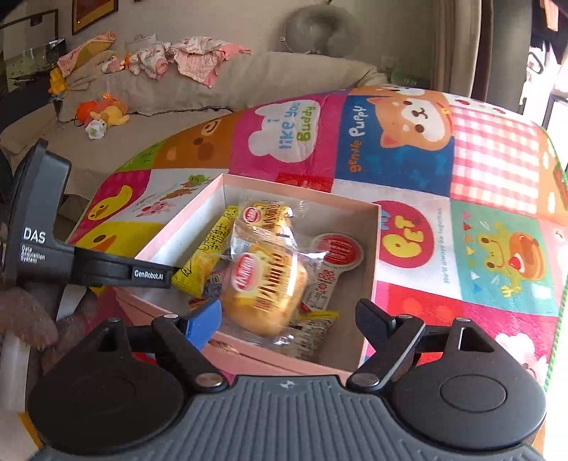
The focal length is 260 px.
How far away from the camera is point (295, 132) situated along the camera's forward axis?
0.437 m

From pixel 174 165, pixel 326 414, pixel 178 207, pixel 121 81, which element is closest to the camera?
pixel 326 414

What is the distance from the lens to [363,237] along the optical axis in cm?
30.6

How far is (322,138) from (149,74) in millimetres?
1187

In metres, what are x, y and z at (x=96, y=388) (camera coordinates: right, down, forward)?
(-0.046, 0.036, 0.043)

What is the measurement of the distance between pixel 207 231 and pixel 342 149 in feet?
0.851

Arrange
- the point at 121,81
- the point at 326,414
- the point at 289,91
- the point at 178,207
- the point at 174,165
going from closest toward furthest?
the point at 326,414 < the point at 178,207 < the point at 174,165 < the point at 289,91 < the point at 121,81

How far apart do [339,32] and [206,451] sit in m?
1.240

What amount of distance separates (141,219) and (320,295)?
0.294 metres

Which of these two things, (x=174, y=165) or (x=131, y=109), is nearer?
(x=174, y=165)

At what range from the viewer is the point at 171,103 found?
3.689ft

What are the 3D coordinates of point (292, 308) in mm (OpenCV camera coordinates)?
(3, 54, 198)

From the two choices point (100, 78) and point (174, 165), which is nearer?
point (174, 165)

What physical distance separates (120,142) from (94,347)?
1.102 metres

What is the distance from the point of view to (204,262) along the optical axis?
0.239 meters

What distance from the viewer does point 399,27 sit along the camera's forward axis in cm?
80.4

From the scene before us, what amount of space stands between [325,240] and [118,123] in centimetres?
130.9

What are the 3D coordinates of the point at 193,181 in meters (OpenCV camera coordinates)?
(-0.187, -0.111, 0.488)

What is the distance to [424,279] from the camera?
288mm

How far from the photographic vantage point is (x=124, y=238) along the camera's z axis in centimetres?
32.4

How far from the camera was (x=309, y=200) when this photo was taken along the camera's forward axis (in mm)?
304

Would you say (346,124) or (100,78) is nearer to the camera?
(346,124)

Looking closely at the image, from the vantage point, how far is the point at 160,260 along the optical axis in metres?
0.229
